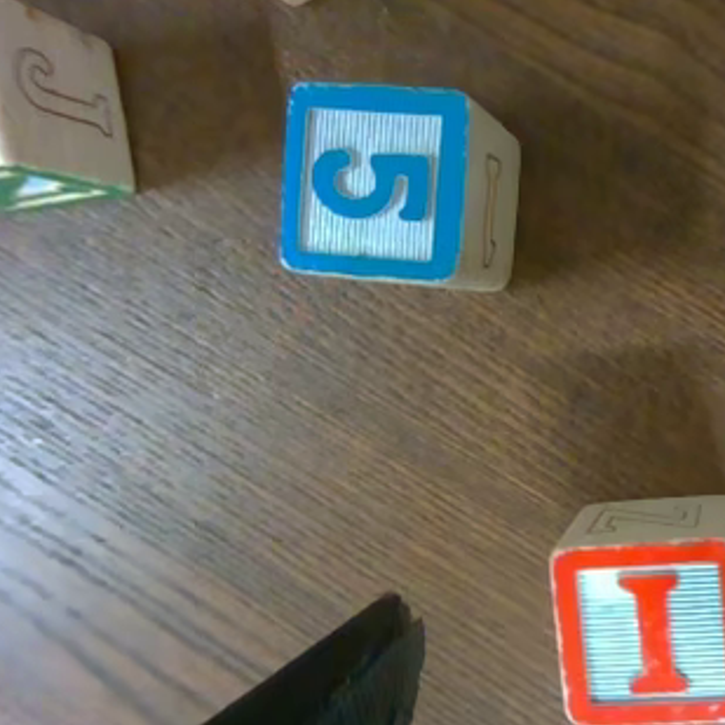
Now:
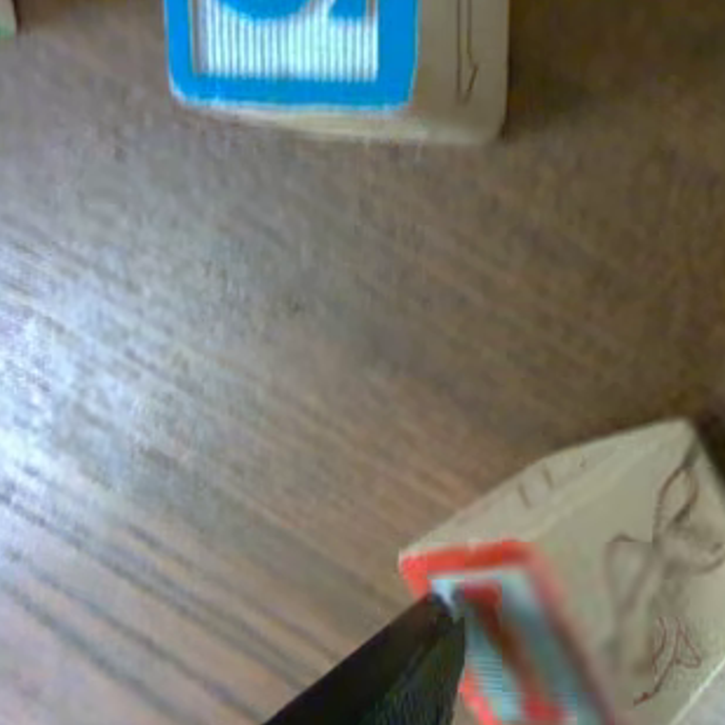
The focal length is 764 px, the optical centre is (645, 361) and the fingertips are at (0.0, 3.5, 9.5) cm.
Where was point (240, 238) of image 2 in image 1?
[297, 355]
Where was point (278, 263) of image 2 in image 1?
[327, 376]
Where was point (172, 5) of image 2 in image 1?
[287, 205]
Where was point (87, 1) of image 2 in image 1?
[195, 175]
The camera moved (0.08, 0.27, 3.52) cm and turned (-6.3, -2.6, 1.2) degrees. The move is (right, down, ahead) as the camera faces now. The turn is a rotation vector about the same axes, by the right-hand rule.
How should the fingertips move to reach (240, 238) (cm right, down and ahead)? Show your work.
In image 1: (297, 355)
Lens distortion: small
Corrected for the turn = (297, 355) rotated by (6.3, 2.6, -1.2) degrees = (335, 278)
Parallax in x = 335 - 240 = 95 px
Pixels from centre = 335 - 645 = -310 px
Depth = (focal length × move right - pixels from centre × move ahead) / parallax = (764 × 0.08 - (-310) × 3.52) / 95 = (61.12 - (-1091.2)) / 95 = 1152.32 / 95 = 12.1 cm
Right of the camera = (x - centre x) × depth / focal length = (240 - 645) × 12.1 / 764 = -6.4 cm
Down from the camera = (y - centre y) × depth / focal length = (238 - 361) × 12.1 / 764 = -1.9 cm
Offset = (right, down, depth) - fingertips = (-6.4, -1.9, 12.1) - (0.0, 3.5, 9.5) = (-6.4, -5.4, 2.6) cm
Would closing now pinch that exact spot? no
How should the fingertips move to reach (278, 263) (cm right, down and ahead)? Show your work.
In image 1: (327, 376)
Lens distortion: small
Corrected for the turn = (327, 376) rotated by (6.3, 2.6, -1.2) degrees = (365, 298)
Parallax in x = 365 - 278 = 87 px
Pixels from centre = 365 - 645 = -280 px
Depth = (focal length × move right - pixels from centre × move ahead) / parallax = (764 × 0.08 - (-280) × 3.52) / 87 = (61.12 - (-985.6)) / 87 = 1046.72 / 87 = 12.0 cm
Right of the camera = (x - centre x) × depth / focal length = (278 - 645) × 12.0 / 764 = -5.8 cm
Down from the camera = (y - centre y) × depth / focal length = (263 - 361) × 12.0 / 764 = -1.5 cm
Offset = (right, down, depth) - fingertips = (-5.8, -1.5, 12.0) - (0.0, 3.5, 9.5) = (-5.8, -5.0, 2.5) cm
Would closing now pinch that exact spot? no
